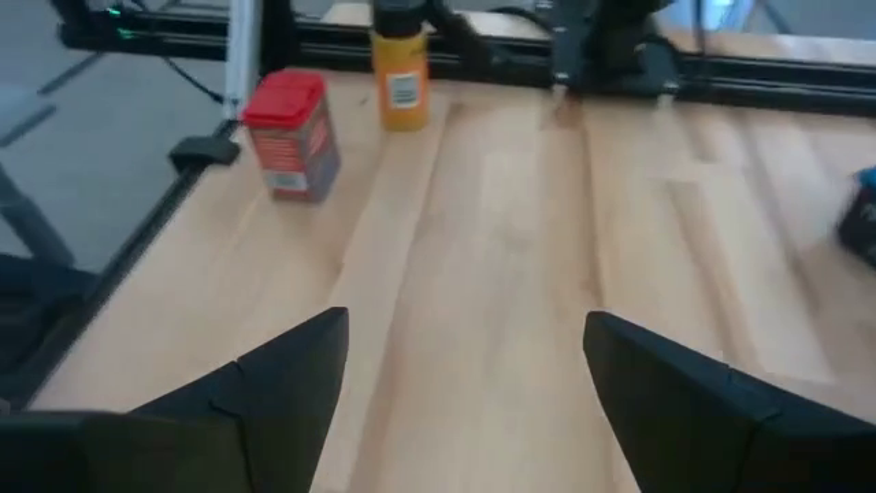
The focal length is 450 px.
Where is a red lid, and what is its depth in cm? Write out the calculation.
Location: (290, 91)
Endpoints: (253, 97), (318, 100)
Apparent span = sqrt((318 - 253)^2 + (100 - 97)^2) = 65 px
Physical span: about 4.6 cm
Depth = focal length * physical span / apparent span = 450 * 4.6 / 65 = 31.8 cm
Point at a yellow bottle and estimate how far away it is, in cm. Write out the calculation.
Location: (400, 60)
Endpoints: (374, 66), (427, 63)
Apparent span = sqrt((427 - 374)^2 + (66 - 63)^2) = 53 px
Physical span: about 4.7 cm
Depth = focal length * physical span / apparent span = 450 * 4.7 / 53 = 39.9 cm
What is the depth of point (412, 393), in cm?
26.1
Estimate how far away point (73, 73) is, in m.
2.06
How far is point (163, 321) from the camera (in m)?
0.29
